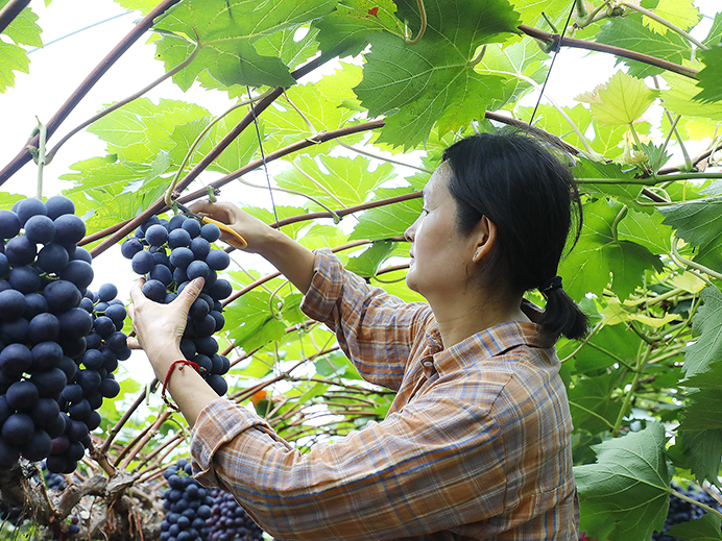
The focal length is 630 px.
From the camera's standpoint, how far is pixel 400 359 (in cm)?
150

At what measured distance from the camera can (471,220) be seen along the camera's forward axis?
3.93ft

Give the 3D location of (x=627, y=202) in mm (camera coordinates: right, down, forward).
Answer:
(579, -147, 1351)

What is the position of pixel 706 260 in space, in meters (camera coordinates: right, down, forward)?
(0.82, -0.02, 1.47)

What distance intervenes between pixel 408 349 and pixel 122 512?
103 centimetres

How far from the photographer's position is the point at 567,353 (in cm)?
219

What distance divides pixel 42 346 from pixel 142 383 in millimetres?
1996

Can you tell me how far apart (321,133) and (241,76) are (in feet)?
1.02

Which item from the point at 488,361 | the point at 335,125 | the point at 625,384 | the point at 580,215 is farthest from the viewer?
the point at 625,384

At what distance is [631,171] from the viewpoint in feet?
4.22

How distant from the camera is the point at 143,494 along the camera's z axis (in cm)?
217

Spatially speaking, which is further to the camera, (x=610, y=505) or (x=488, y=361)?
(x=610, y=505)

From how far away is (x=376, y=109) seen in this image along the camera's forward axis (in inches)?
48.2

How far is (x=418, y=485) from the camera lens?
3.08 feet

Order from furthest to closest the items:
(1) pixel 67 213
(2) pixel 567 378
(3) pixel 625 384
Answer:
(3) pixel 625 384 → (2) pixel 567 378 → (1) pixel 67 213

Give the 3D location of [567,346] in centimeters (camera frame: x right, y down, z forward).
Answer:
(69, 25, 208)

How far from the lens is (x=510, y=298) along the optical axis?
127 cm

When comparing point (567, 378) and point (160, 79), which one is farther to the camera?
point (567, 378)

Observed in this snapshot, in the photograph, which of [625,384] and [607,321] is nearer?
[607,321]

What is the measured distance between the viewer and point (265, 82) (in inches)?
44.1

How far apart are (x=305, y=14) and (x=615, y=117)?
721mm

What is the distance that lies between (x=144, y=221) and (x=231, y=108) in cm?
26

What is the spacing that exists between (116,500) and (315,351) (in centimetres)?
109
